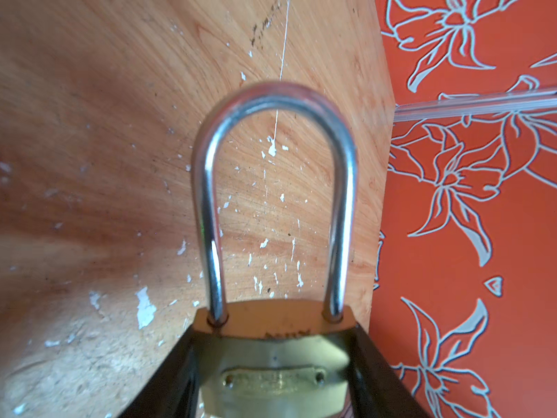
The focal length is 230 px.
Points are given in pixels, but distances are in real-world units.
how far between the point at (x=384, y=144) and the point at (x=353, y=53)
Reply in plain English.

306 millimetres

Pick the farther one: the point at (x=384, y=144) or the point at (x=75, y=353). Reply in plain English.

Probably the point at (x=384, y=144).

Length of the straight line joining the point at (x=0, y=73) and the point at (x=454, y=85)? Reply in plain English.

The distance is about 831 millimetres.

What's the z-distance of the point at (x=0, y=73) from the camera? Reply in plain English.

Close to 72 millimetres.

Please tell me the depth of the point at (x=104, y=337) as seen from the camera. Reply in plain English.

106 millimetres from the camera.

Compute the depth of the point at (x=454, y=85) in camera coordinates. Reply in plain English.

About 628 millimetres from the camera.

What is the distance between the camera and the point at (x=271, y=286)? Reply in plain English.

It's roughly 220 millimetres from the lens.

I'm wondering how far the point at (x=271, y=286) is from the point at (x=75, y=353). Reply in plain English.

About 146 millimetres apart.

